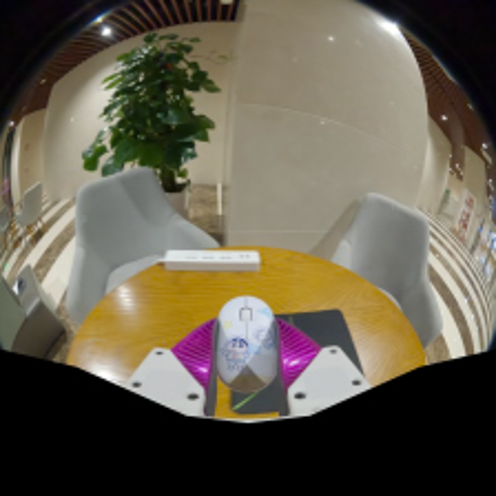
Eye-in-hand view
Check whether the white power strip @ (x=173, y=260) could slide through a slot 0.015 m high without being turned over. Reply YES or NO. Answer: NO
